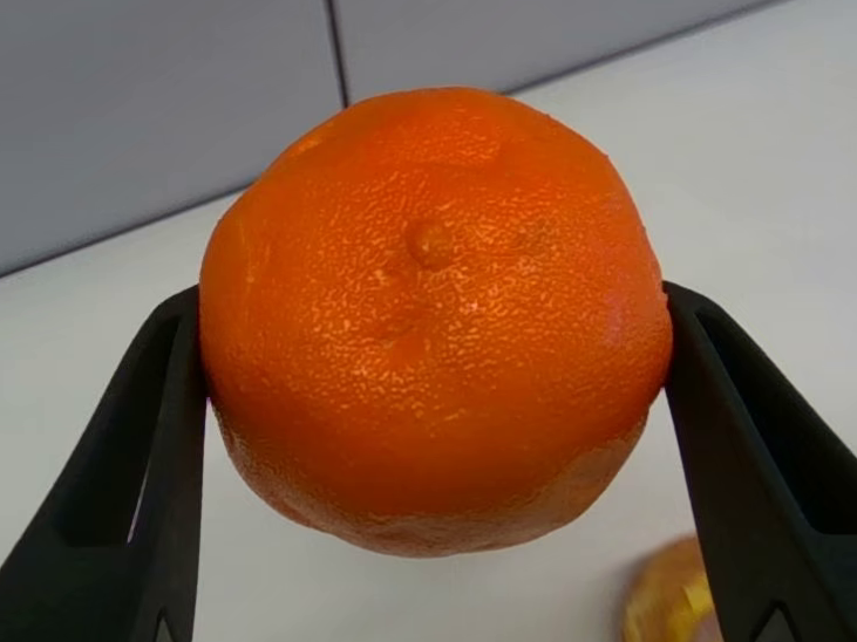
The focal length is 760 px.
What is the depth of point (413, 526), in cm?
9.5
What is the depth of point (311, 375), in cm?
8.9
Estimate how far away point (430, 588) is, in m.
0.26
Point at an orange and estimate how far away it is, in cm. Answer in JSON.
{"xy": [439, 323], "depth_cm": 8.6}
